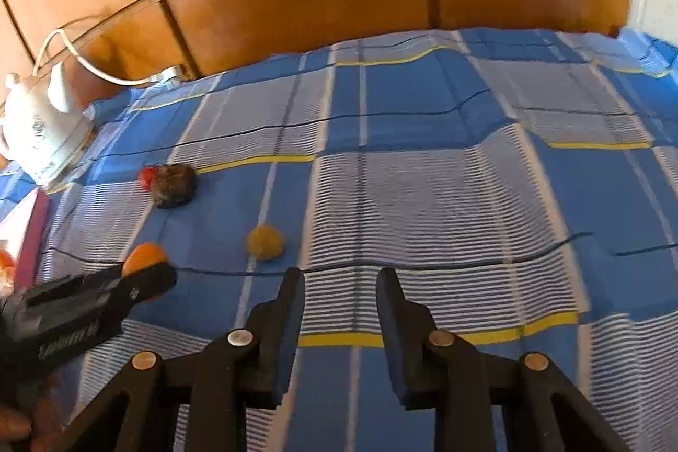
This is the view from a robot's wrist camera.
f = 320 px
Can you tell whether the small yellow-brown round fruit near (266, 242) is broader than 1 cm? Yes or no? yes
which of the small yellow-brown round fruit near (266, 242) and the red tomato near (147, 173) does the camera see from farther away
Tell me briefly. the red tomato
